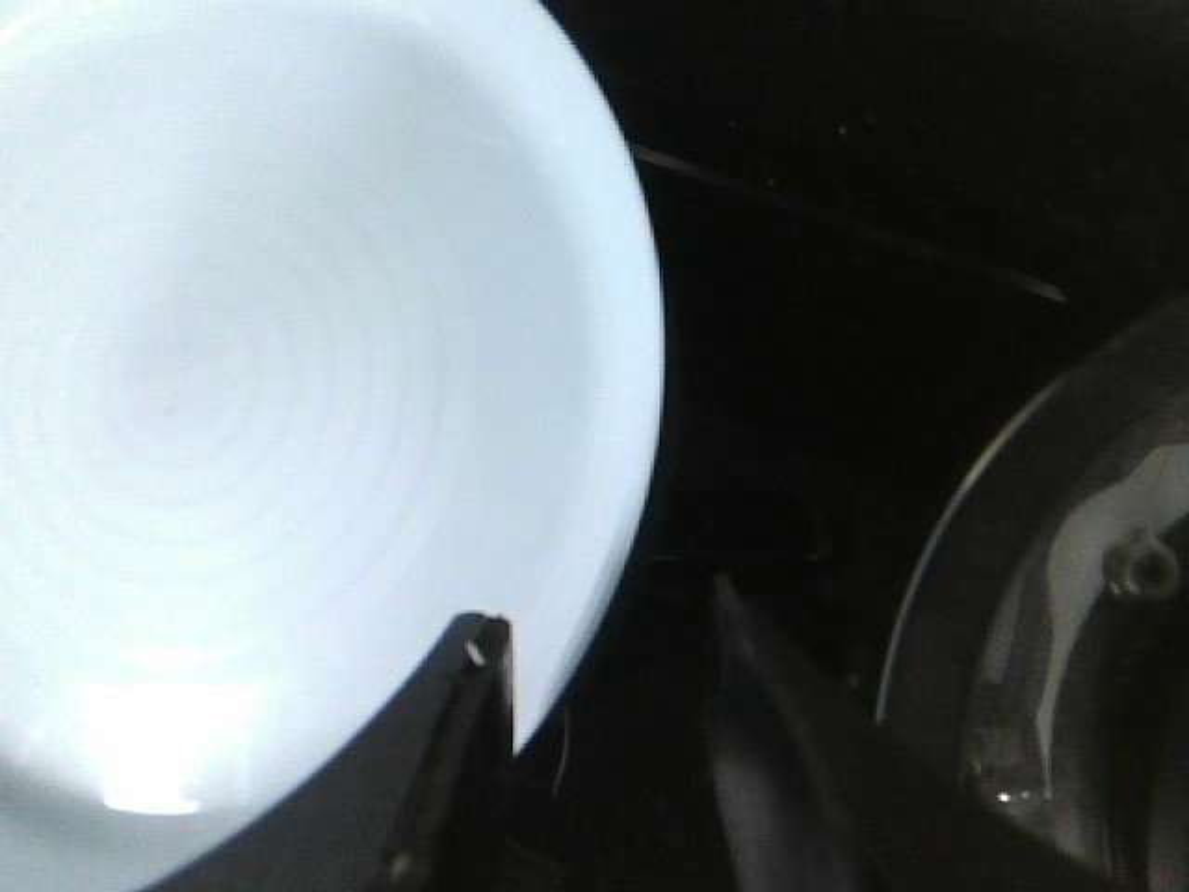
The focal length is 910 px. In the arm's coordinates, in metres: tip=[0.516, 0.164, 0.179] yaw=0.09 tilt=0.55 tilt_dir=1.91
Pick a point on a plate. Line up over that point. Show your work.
Plate: pixel (281, 411)
Where the gripper would land: (649, 649)
Error right in the image ≈ -0.066 m
Error up in the image ≈ 0.044 m
Image right, in the arm's axes = (cos(yaw), sin(yaw)) = (cos(0.09), sin(0.09)) = (0.996, 0.090)
Image up, in the arm's axes = (-sin(yaw), cos(yaw)) = (-0.090, 0.996)
Move = error right × image right + error up × image up = -0.066 × (0.996, 0.090) + 0.044 × (-0.090, 0.996) = (-0.070, 0.038) m
Goal = tip + move = (0.516, 0.164) + (-0.070, 0.038) = (0.446, 0.202) m
Length of the move = √((-0.070)² + 0.038²) = 0.080 m
Lined up before the move (within 0.02 m)? 0.080 ≥ 0.02, so no
